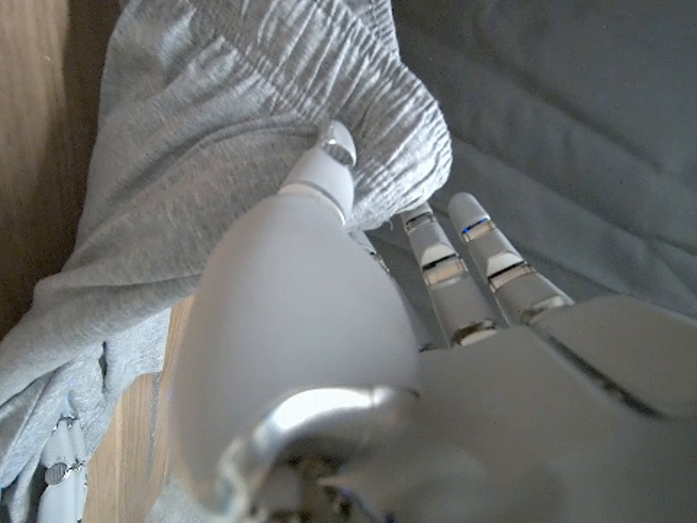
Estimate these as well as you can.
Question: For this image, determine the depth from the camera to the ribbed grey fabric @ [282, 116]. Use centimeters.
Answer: 14.1 centimeters

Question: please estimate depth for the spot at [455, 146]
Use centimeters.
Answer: 50.7 centimeters

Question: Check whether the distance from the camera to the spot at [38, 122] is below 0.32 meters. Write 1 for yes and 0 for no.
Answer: 1

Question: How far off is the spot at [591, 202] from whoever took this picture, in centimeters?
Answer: 51.6 centimeters

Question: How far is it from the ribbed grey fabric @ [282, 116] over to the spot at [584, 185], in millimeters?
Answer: 523 millimeters

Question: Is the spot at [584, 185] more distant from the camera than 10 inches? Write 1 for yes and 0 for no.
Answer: 1

